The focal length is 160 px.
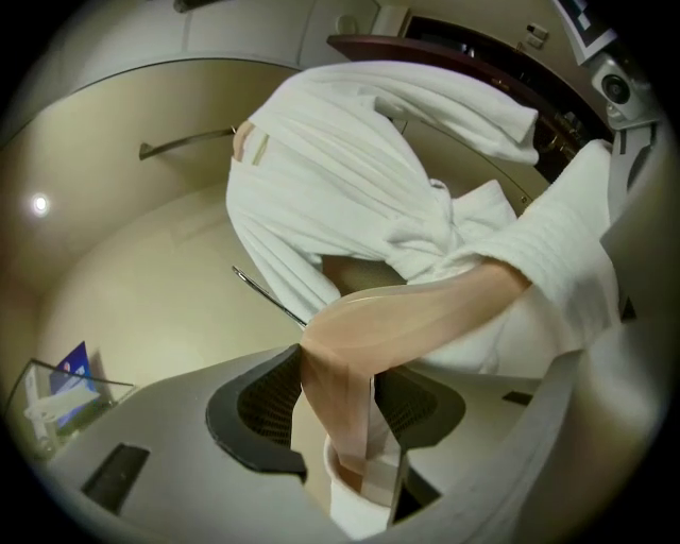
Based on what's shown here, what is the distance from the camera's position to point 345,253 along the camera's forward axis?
11.30 inches

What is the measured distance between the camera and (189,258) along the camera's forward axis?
0.382 m

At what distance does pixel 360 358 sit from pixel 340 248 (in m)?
0.226

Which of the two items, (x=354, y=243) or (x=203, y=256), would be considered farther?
(x=203, y=256)

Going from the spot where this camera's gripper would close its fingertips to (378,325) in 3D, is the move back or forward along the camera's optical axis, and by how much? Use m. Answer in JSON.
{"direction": "back", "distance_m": 0.033}

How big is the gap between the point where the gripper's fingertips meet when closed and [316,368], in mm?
33

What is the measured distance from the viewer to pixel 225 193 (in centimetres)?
59.0

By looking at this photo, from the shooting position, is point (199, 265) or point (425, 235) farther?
point (199, 265)

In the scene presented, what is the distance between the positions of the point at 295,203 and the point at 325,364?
0.296 m

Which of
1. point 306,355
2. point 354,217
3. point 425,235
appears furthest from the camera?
point 354,217

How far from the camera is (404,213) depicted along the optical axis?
0.230 metres

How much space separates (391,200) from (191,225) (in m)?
0.648

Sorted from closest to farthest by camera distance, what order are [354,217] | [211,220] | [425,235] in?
[425,235] → [354,217] → [211,220]

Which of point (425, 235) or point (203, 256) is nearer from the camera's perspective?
point (425, 235)

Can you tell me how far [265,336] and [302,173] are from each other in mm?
363

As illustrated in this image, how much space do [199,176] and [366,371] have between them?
3.005 feet

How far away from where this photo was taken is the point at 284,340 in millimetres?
342

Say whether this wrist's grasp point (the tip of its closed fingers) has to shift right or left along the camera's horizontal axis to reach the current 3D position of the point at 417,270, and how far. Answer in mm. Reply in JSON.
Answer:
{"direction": "right", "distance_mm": 111}

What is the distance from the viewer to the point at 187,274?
1.165 feet

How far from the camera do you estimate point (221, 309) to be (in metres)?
0.338

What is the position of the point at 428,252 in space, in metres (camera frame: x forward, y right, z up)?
(0.215, 0.133, 0.029)

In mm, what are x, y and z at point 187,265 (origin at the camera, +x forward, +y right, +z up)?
(370, -440, 21)

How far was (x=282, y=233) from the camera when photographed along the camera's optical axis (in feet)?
1.021

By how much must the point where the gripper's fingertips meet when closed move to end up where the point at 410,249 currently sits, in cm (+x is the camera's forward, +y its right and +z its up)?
(12.0, 10.3, 8.9)

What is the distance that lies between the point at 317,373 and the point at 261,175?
41.6 centimetres

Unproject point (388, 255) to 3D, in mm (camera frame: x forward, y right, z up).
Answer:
(248, 81, 27)

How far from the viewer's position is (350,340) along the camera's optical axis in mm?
81
